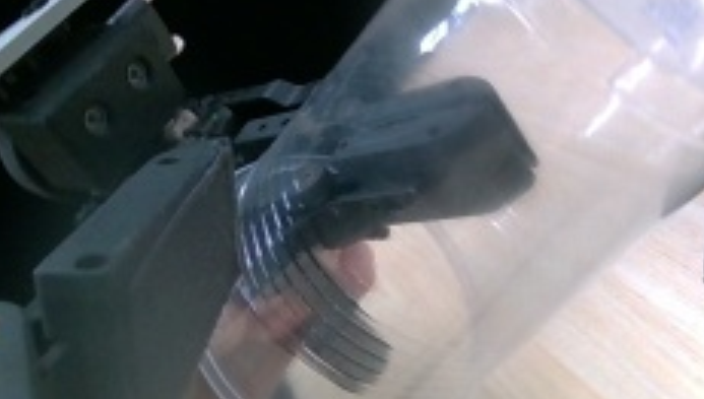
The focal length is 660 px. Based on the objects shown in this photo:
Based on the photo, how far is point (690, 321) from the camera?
0.23 metres

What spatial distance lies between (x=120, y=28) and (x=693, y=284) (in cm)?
21.2

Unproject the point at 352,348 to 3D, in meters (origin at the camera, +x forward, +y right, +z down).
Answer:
(0.142, 0.000, 0.031)

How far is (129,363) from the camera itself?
0.07 meters

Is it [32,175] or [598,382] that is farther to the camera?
[598,382]

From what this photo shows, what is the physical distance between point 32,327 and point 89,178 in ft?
0.41

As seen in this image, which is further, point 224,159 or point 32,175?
point 32,175

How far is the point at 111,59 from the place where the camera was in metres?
0.19

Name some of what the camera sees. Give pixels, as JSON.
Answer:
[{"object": "cup", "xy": [501, 184]}]

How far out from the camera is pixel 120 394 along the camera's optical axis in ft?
0.24

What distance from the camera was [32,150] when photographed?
0.594 feet

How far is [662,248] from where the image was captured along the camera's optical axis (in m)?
0.25

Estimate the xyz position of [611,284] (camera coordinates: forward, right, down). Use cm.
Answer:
(26.3, 10.5, 3.4)

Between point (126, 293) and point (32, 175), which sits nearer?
point (126, 293)

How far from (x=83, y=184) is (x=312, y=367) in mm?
86

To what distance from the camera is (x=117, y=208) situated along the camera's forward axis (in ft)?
0.26

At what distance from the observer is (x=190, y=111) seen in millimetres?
213

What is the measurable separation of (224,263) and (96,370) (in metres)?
0.03
